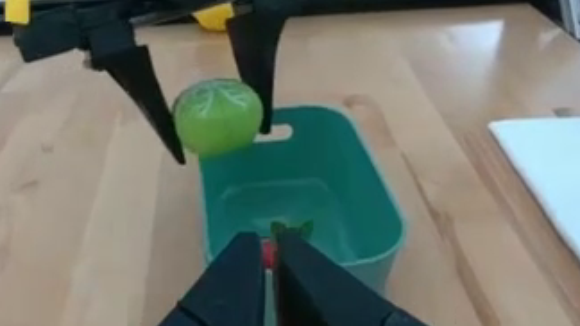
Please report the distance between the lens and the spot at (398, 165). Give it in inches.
It's roughly 17.2in from the lens.
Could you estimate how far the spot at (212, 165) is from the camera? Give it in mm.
395mm.
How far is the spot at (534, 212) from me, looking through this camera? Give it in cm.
39.5cm or so.
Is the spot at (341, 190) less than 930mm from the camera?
yes
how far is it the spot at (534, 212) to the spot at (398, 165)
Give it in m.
Estimated: 0.094m.
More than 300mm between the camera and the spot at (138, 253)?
yes
